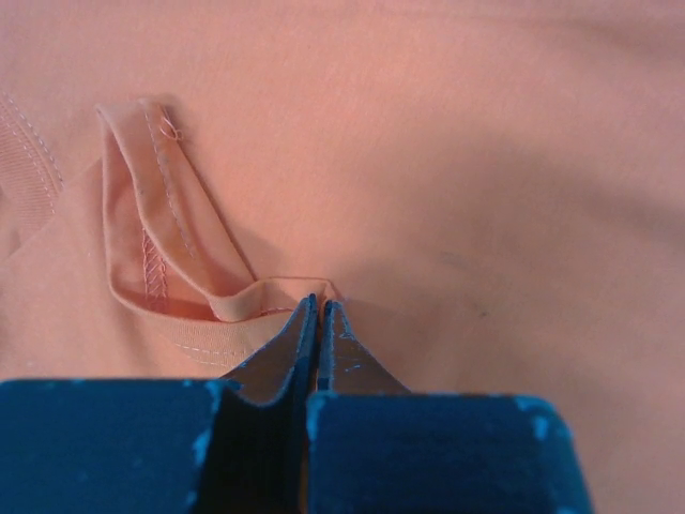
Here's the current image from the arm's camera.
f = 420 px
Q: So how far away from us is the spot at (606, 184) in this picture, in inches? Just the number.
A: 5.6
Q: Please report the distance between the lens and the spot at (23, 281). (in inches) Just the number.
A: 6.7
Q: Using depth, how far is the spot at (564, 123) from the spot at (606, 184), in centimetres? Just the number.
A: 2.5
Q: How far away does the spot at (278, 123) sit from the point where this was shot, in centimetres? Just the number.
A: 14.9
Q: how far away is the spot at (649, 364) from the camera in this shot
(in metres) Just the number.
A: 0.151
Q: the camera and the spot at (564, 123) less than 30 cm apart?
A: yep
